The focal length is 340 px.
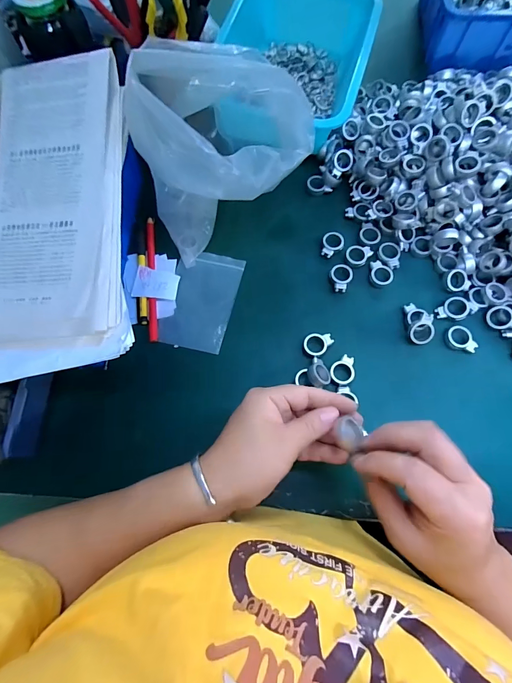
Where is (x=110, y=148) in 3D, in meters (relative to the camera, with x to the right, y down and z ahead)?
(-0.135, -0.178, 0.317)

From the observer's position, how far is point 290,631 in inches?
6.44

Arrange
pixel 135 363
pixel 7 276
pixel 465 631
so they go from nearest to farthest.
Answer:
1. pixel 465 631
2. pixel 7 276
3. pixel 135 363

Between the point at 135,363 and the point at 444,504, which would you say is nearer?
the point at 444,504

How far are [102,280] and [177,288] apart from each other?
0.123 m

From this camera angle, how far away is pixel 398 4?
1.908ft

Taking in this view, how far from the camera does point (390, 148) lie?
0.431m

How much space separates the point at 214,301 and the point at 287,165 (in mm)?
167

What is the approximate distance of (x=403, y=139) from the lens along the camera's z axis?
425mm

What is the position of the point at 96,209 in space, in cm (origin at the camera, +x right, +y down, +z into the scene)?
(-14.4, -11.9, 30.8)

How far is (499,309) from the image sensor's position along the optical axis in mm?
390

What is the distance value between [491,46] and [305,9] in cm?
27.1

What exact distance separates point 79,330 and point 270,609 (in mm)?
245

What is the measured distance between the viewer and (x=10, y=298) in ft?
0.977

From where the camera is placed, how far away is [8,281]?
0.304 meters

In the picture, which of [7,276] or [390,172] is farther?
[390,172]

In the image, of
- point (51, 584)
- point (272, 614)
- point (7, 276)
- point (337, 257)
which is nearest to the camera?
point (272, 614)

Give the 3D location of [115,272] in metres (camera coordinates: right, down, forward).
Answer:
(-0.123, -0.060, 0.298)

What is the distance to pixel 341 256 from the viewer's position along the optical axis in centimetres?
42.0

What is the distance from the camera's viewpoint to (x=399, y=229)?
412 mm

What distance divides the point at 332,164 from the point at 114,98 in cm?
26.3

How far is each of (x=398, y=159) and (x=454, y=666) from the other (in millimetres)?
472
